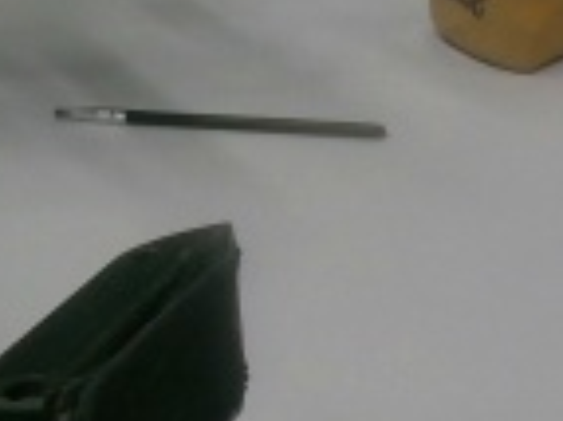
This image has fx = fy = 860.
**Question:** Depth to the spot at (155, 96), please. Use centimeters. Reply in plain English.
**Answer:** The spot at (155, 96) appears at a camera distance of 41.7 centimeters.

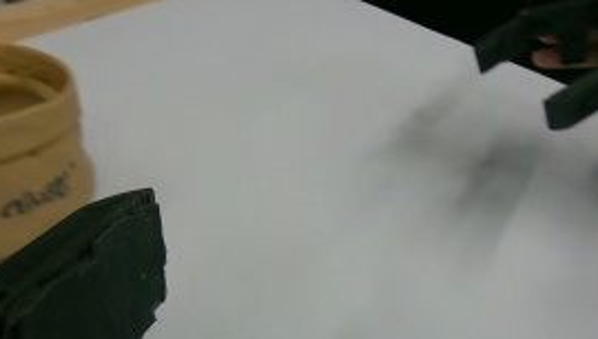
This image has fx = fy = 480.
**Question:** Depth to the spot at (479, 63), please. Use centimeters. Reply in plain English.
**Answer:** The spot at (479, 63) appears at a camera distance of 33.9 centimeters.

